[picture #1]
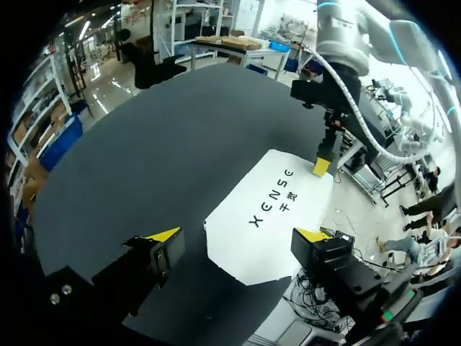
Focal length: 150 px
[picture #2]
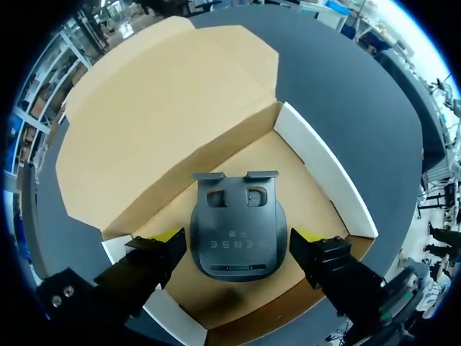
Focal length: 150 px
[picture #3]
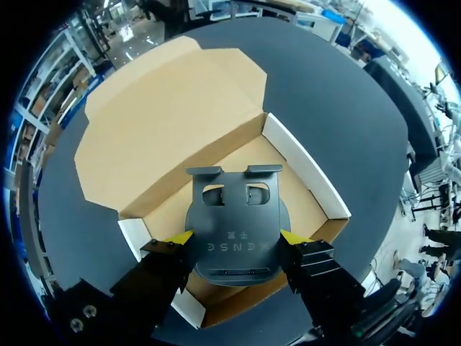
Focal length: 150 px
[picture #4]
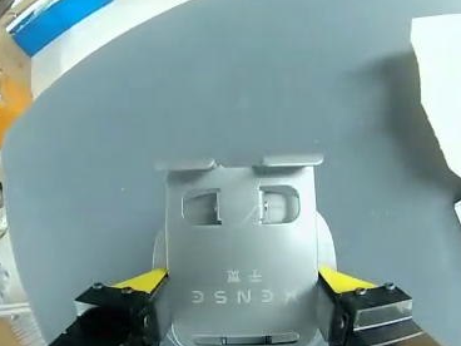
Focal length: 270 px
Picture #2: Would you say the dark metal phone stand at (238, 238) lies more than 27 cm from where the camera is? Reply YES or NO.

NO.

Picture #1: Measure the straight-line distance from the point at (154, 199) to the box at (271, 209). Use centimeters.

21.5 cm.

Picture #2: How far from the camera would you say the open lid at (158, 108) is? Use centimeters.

10.0 cm.

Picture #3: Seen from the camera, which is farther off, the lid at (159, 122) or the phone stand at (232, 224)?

The lid.

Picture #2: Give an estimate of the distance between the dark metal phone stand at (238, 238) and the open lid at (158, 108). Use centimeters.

11.9 cm.

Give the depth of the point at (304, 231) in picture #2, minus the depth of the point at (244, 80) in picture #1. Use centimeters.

-45.1 cm.

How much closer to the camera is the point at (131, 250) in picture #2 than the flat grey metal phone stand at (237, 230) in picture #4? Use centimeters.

4.2 cm.

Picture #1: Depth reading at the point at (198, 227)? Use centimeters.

24.5 cm.

